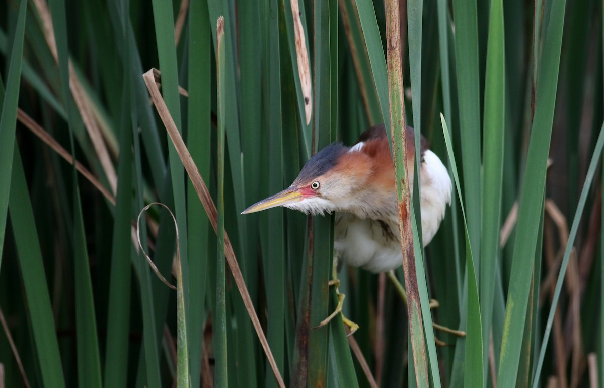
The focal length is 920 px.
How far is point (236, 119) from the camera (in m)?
0.591
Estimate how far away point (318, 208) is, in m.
0.607
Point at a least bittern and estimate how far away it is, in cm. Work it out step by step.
Location: (365, 201)
Edge pixels: (243, 212), (450, 194)
Size in the image = √((450 − 243)² + (212 − 194)²) = 208 px
Physical size ≈ 15.5 cm
Depth = focal length × physical size ÷ size in the image = 920 × 15.5 ÷ 208 = 68.6 cm
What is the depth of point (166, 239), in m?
0.651
